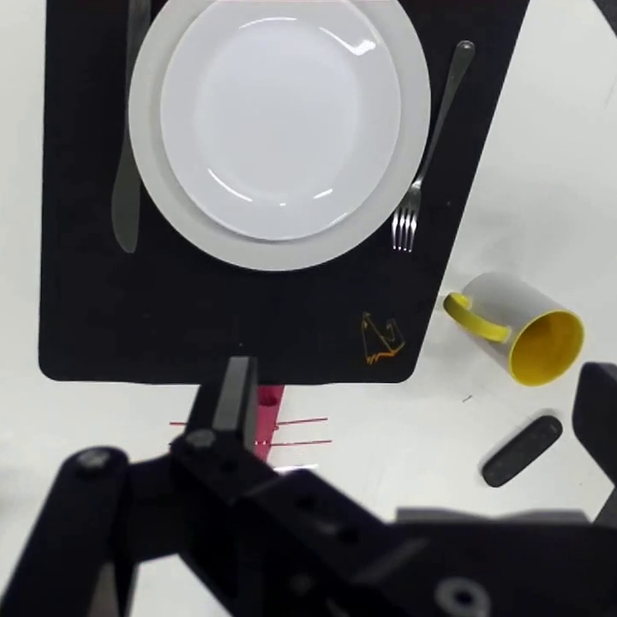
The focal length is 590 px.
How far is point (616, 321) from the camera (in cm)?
69.9
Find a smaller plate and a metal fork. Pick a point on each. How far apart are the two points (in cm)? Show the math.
Smaller plate: pixel (278, 101), depth ≈ 45.8 cm
Metal fork: pixel (404, 219), depth ≈ 54.6 cm
Gap in the image plane ≈ 13.9 cm
Depth gap = 54.6 − 45.8 = 8.8 cm
Total distance = √(gap in the image plane² + depth gap²) = √(13.9² + 8.8²) = 16.5 cm
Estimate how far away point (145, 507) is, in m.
0.11
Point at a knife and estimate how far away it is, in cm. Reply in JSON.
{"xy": [126, 182], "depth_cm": 45.9}
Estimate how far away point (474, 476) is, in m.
0.74
